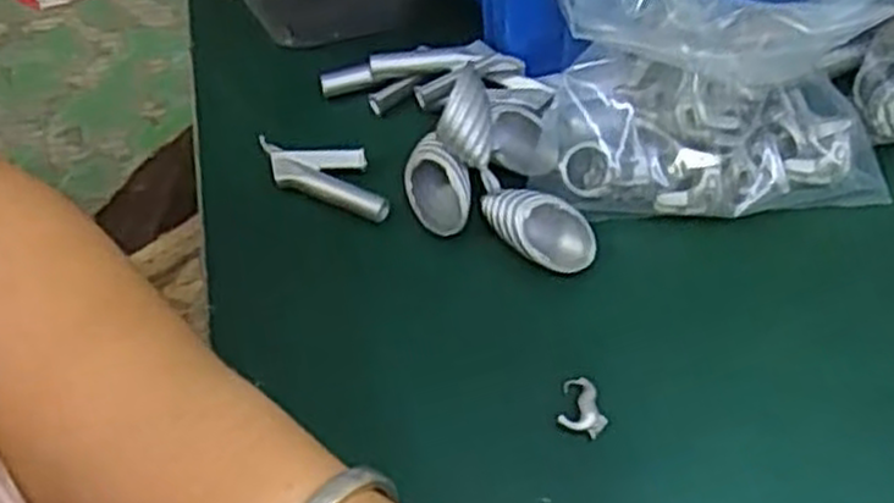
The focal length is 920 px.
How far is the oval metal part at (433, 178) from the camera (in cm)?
37.3
